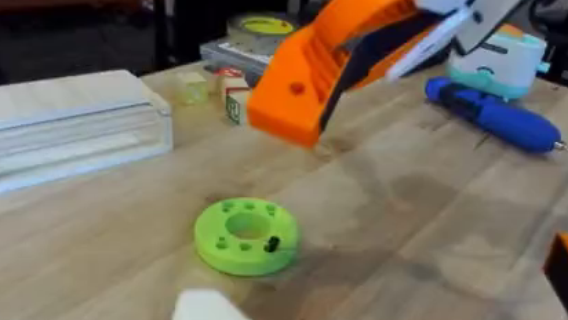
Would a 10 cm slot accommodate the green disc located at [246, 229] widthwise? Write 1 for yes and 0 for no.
1
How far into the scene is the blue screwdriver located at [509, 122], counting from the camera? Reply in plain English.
65.0 cm from the camera.
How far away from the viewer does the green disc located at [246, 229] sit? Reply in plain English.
The depth is 44.8 cm.
